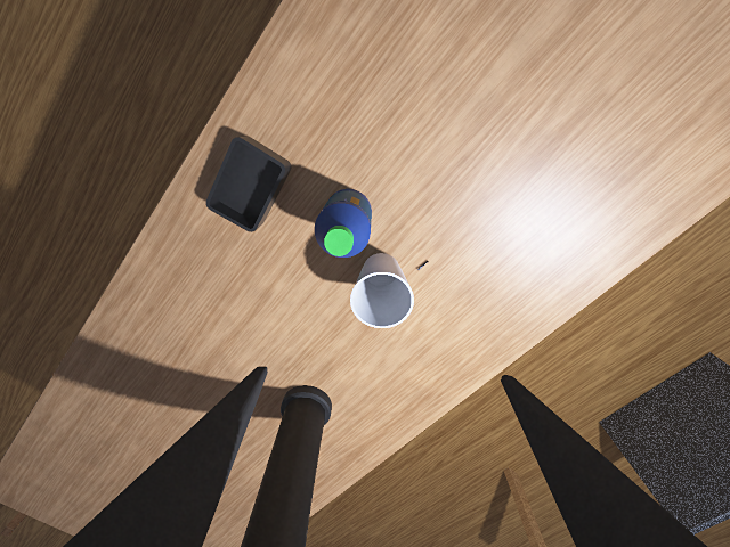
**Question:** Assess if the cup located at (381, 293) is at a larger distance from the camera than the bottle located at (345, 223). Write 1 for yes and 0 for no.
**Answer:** 1

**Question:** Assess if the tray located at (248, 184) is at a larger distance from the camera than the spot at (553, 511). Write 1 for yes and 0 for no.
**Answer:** 0

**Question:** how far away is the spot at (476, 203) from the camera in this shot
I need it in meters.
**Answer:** 0.474 meters.

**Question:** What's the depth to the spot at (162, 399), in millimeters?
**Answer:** 636 millimeters.

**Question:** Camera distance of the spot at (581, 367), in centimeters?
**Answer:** 157.5 centimeters.

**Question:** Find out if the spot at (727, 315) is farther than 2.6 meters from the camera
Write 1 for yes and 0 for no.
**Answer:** 0

